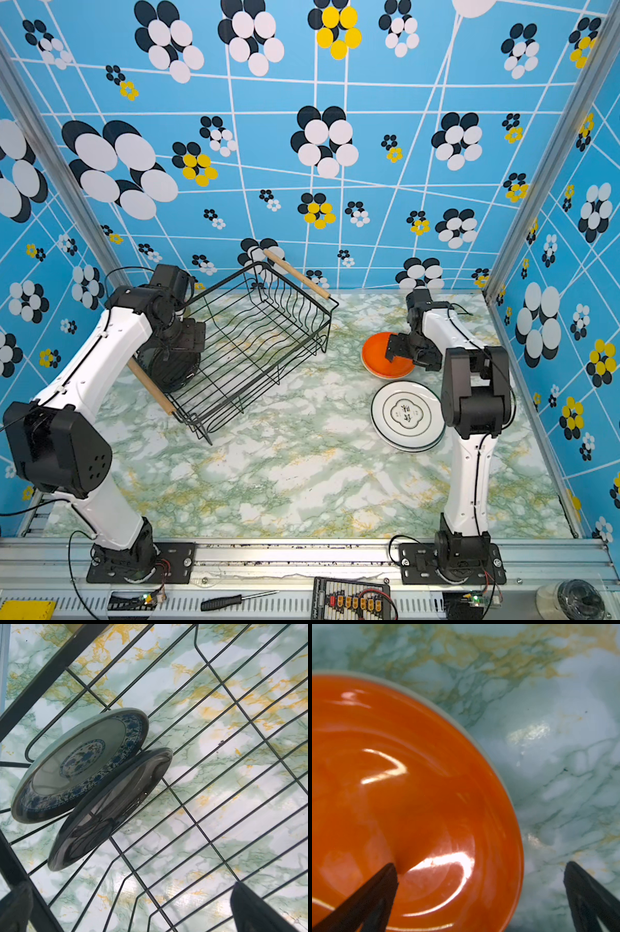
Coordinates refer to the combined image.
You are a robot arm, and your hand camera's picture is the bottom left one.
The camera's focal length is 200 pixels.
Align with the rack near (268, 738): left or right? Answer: For the rack near (268, 738), it's right.
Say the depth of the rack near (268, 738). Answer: About 0.246 meters.
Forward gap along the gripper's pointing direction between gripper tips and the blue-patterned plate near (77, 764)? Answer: Approximately 0.129 meters.
